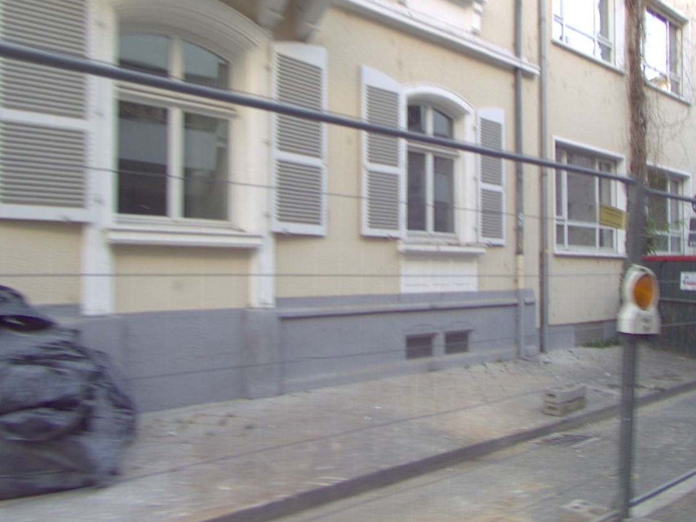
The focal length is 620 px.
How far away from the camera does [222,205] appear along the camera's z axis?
766 centimetres

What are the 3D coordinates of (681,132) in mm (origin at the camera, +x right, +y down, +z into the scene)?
(8322, -3066, 15356)

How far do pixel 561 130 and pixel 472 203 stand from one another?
3347 mm

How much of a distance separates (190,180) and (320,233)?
6.16ft

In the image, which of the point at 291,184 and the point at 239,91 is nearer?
the point at 239,91

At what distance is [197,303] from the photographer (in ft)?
22.0

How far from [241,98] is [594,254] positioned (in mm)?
11797

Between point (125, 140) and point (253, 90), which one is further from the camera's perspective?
point (125, 140)

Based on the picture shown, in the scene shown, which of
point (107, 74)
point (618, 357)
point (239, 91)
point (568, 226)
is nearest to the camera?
point (107, 74)

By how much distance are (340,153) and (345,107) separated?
6147mm

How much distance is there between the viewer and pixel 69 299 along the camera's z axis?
233 inches

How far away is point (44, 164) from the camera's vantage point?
572cm

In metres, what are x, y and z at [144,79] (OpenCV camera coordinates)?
(-0.52, -0.45, 1.61)

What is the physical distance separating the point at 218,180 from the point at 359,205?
1.84 m

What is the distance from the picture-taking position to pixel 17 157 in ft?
18.3

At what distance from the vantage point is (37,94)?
18.6ft

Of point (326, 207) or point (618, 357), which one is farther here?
point (618, 357)

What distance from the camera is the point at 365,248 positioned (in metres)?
8.30

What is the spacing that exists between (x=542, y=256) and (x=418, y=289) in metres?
3.50

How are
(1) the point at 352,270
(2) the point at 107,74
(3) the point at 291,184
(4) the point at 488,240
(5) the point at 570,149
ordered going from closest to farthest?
(2) the point at 107,74 < (3) the point at 291,184 < (1) the point at 352,270 < (4) the point at 488,240 < (5) the point at 570,149

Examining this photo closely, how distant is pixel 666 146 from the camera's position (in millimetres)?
14756

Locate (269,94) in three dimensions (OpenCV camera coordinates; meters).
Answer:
(-0.22, -0.44, 1.73)

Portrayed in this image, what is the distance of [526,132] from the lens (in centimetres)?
1082
